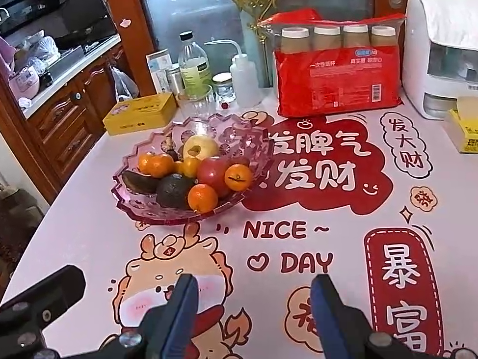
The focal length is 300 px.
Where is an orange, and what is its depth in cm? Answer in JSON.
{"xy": [202, 198], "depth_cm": 43.2}
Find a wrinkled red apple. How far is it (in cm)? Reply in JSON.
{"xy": [213, 169], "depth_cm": 45.6}
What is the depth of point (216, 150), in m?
0.52
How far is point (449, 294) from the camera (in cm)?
32.3
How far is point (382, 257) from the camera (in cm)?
38.3
